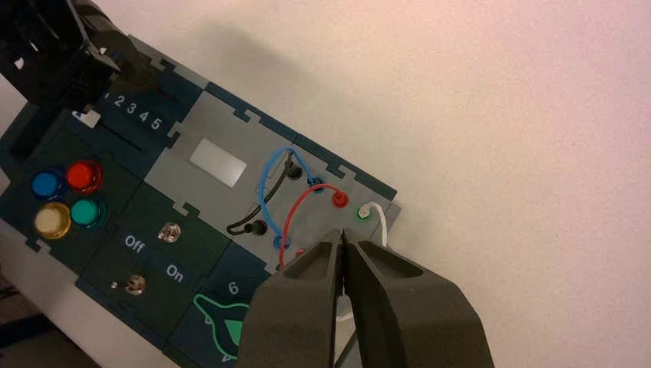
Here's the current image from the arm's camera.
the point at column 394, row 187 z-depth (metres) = 0.362
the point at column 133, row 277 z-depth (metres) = 0.279
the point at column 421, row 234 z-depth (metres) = 0.352
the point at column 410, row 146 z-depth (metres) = 0.368
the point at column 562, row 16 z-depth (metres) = 0.379
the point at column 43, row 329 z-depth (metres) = 0.404
